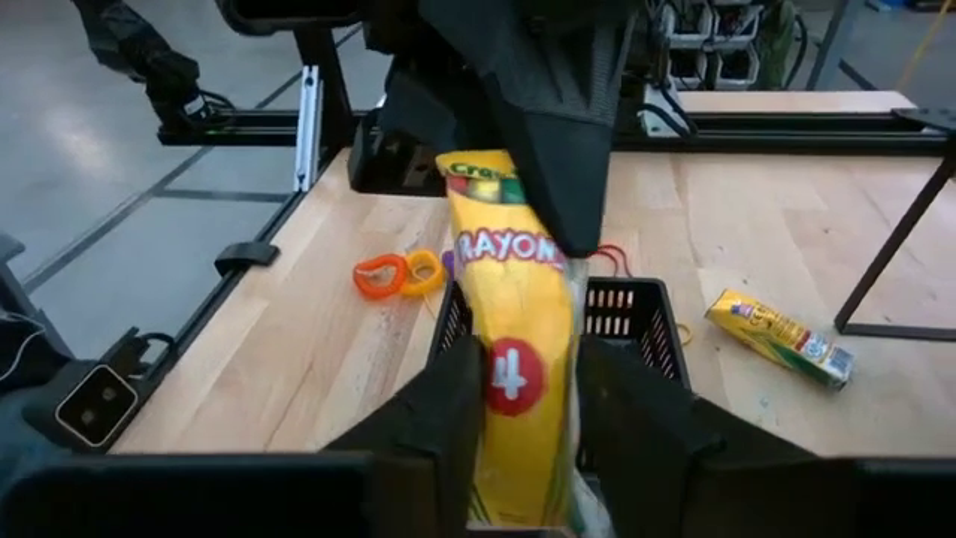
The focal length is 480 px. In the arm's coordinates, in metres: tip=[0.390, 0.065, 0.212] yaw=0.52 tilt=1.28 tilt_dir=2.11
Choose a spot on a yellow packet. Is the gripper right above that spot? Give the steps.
Yellow packet: at (787, 344)
Going straight down, the gripper lands at: (527, 353)
Error right in the image ≈ 0.188 m
Error up in the image ≈ 0.159 m
Image right, in the arm's axes = (cos(yaw), sin(yaw)) = (cos(0.52), sin(0.52)) = (0.868, 0.497)
Image up, in the arm's axes = (-sin(yaw), cos(yaw)) = (-0.497, 0.868)
Move = error right × image right + error up × image up = 0.188 × (0.868, 0.497) + 0.159 × (-0.497, 0.868) = (0.084, 0.231) m
New position = tip + move = (0.390, 0.065) + (0.084, 0.231) = (0.474, 0.296) m
Length of the move = √(0.084² + 0.231²) = 0.246 m
Lined up (within 0.02 m)? 0.246 ≥ 0.02, so no
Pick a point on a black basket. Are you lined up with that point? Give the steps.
Black basket: at (629, 316)
Going straight down, the gripper lands at: (527, 353)
Error right in the image ≈ 0.085 m
Error up in the image ≈ 0.190 m
Image right, in the arm's axes = (cos(yaw), sin(yaw)) = (cos(0.52), sin(0.52)) = (0.868, 0.497)
Image up, in the arm's axes = (-sin(yaw), cos(yaw)) = (-0.497, 0.868)
Move = error right × image right + error up × image up = 0.085 × (0.868, 0.497) + 0.190 × (-0.497, 0.868) = (-0.021, 0.207) m
New position = tip + move = (0.390, 0.065) + (-0.021, 0.207) = (0.369, 0.272) m
Length of the move = √((-0.021)² + 0.207²) = 0.208 m
Lined up (within 0.02 m)? 0.208 ≥ 0.02, so no
